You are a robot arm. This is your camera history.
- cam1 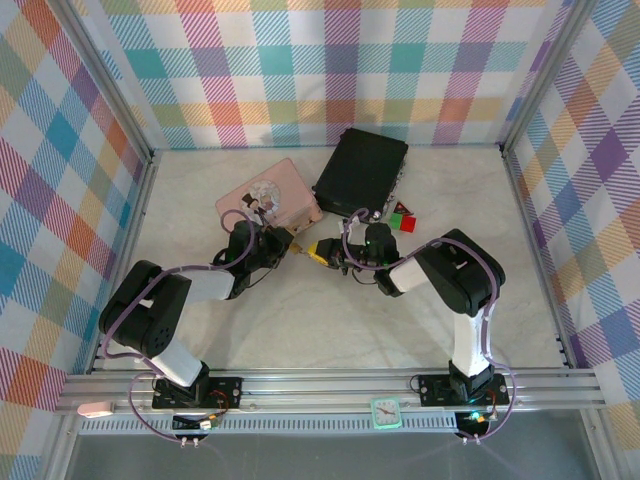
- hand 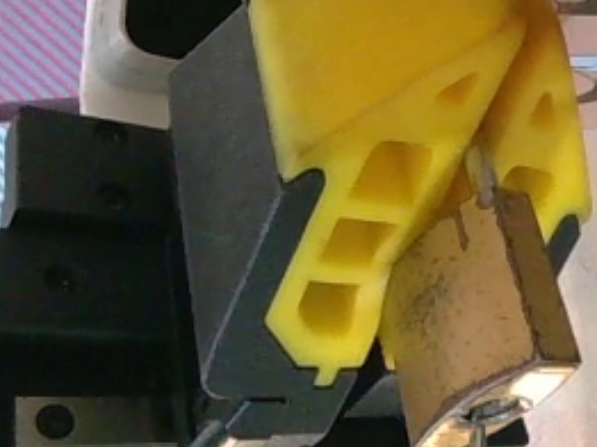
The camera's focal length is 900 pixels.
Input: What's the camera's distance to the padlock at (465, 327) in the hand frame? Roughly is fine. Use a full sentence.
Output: The padlock at (465, 327) in the hand frame has a depth from the camera of 114 millimetres.
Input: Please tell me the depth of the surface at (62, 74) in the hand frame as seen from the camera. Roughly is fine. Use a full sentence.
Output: The estimated depth of the surface at (62, 74) in the hand frame from the camera is 649 millimetres.
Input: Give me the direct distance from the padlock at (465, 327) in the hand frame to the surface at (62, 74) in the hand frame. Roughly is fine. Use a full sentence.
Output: The vector from the padlock at (465, 327) in the hand frame to the surface at (62, 74) in the hand frame has a length of 577 millimetres.
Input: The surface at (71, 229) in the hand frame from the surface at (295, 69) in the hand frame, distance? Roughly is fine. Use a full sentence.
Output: Measured point to point, the surface at (71, 229) in the hand frame and the surface at (295, 69) in the hand frame are 60 millimetres apart.
